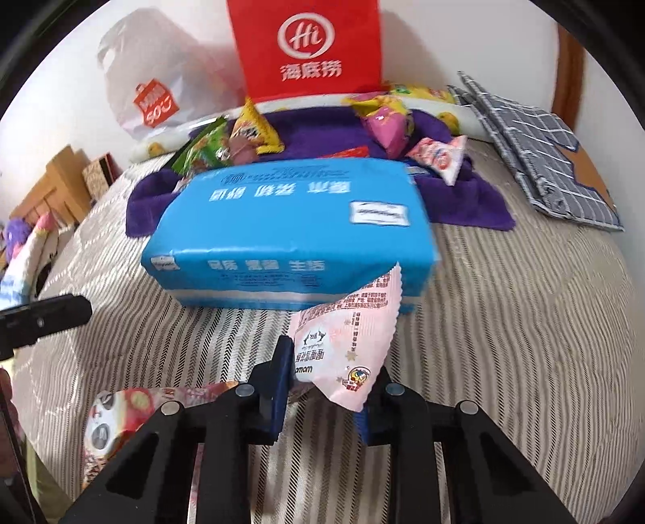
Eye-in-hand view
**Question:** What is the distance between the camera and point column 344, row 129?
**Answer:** 295 millimeters.

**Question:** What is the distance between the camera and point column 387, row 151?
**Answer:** 219 millimeters.

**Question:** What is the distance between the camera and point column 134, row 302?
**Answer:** 166 millimeters.

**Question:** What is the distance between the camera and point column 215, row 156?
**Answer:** 177 millimeters.

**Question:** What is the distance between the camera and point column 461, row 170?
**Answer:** 167 millimeters.

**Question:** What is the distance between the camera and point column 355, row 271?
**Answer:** 107 millimeters.

